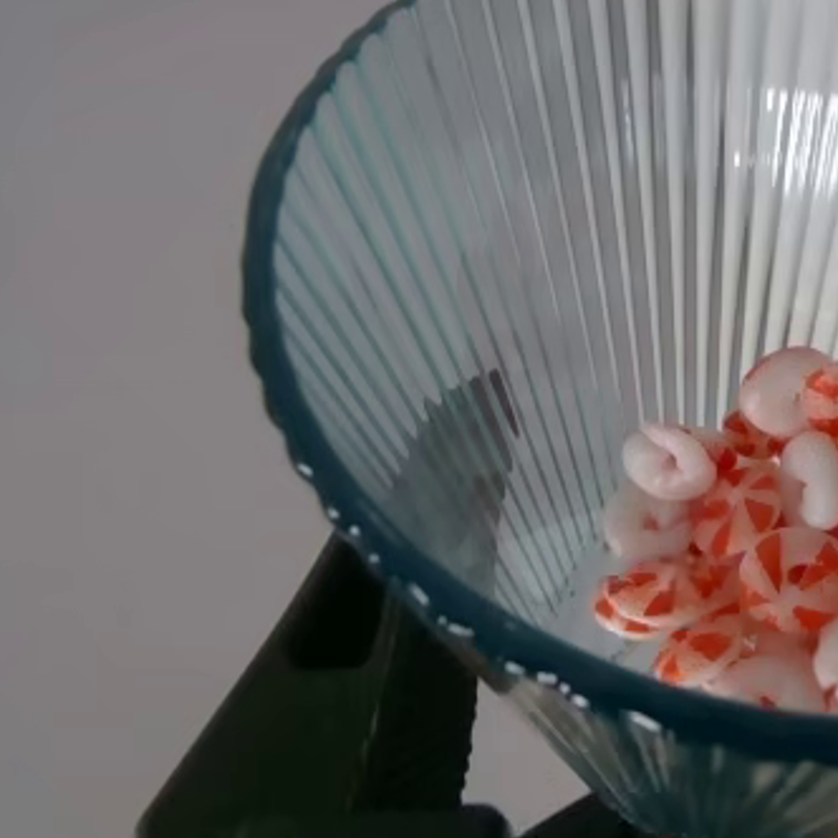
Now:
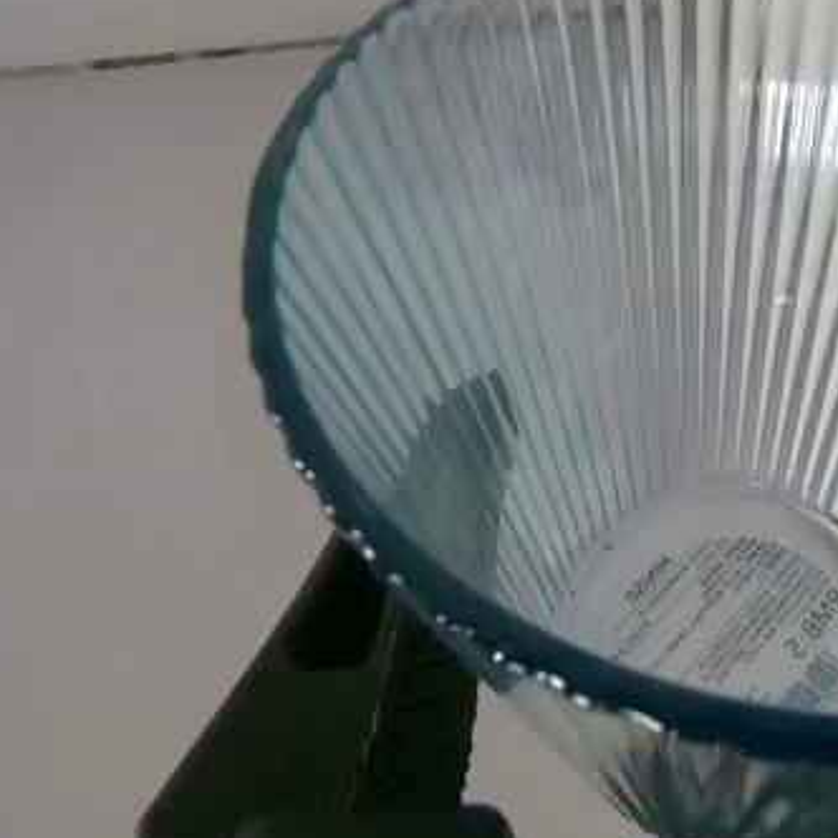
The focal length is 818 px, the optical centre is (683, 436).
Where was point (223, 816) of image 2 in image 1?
on the gripper
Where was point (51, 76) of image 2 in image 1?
out of view
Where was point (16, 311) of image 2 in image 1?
out of view
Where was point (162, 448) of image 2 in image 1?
out of view
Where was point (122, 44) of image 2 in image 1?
out of view
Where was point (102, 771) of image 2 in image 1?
out of view
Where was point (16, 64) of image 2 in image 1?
out of view
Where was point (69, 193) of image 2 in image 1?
out of view
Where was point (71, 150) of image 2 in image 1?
out of view
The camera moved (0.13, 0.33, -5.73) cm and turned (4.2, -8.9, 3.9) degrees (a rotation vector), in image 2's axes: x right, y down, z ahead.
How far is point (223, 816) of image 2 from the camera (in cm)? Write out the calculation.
Match in image 1: it moves with the camera, so can't triangulate
Depth ~ 6.4 cm
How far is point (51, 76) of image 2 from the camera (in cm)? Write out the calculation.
Match in image 1: out of view, so can't triangulate
Depth ~ 39.1 cm
